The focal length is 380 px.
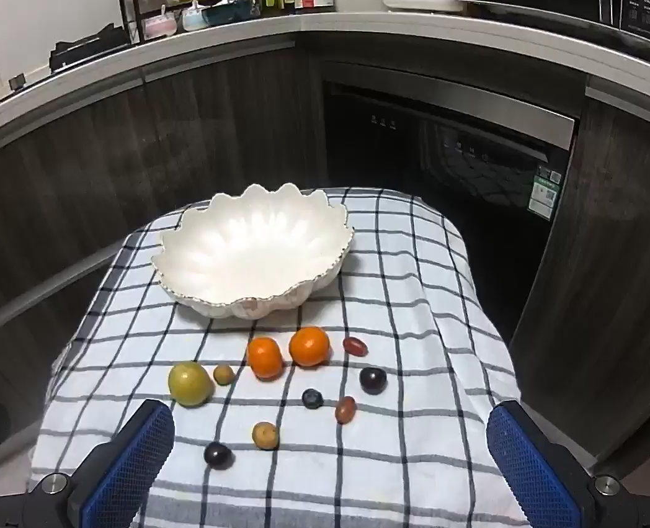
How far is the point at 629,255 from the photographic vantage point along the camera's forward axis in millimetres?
437

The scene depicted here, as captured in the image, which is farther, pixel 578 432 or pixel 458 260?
pixel 578 432

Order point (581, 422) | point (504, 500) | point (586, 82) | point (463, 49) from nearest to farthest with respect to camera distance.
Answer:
point (504, 500), point (586, 82), point (463, 49), point (581, 422)

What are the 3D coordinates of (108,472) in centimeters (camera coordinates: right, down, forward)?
(-5.0, 4.6, 6.7)

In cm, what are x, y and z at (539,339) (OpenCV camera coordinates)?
(41.9, 14.3, 65.2)

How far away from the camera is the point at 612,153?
1.322ft

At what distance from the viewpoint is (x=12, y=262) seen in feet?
1.97

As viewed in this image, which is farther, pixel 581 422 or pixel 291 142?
pixel 291 142

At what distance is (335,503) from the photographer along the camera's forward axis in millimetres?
291

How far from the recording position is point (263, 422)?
34.7 centimetres

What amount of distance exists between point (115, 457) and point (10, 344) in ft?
2.96

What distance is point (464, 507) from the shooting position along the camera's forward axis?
0.865 feet

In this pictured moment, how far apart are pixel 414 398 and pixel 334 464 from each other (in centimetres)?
10.9

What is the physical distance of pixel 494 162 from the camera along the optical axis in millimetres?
588

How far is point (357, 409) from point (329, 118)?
0.72 meters

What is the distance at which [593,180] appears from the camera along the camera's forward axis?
447mm

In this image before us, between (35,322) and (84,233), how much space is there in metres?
0.25

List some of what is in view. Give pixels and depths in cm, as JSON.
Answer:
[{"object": "bowl", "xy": [257, 246], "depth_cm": 60.8}, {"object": "yellow-green fruit", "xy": [190, 384], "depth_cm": 36.9}, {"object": "oranges", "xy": [311, 346], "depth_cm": 40.6}]
